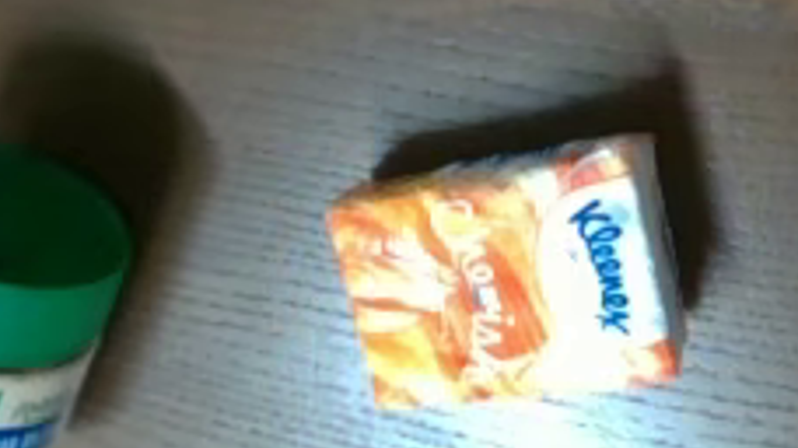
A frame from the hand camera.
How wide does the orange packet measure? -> About 5.1 cm.
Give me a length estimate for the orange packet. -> About 7.3 cm.
